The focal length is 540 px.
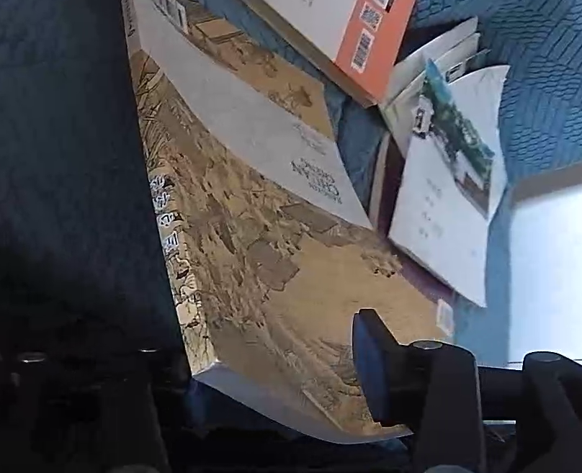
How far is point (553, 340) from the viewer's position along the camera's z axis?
0.677 metres

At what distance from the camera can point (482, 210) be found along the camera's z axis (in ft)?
1.815

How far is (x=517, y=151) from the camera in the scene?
64.7 centimetres

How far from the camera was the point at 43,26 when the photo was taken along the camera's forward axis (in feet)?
0.777

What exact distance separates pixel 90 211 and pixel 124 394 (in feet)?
0.601

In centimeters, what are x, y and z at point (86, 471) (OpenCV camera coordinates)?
(-2.7, 3.2, 6.3)

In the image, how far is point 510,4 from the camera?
1.489 ft

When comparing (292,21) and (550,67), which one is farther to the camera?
(550,67)

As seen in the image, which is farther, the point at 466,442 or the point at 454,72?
the point at 454,72

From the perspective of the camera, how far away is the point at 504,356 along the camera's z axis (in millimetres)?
606

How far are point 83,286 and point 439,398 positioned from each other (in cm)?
20.2

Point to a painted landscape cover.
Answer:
(254, 200)

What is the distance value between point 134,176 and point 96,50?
71 mm

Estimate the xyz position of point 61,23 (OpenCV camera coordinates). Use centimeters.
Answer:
(-12.0, -10.8, 24.4)

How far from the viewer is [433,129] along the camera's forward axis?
0.471 m

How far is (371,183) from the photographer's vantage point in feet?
1.439

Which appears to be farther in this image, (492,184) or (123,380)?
(492,184)
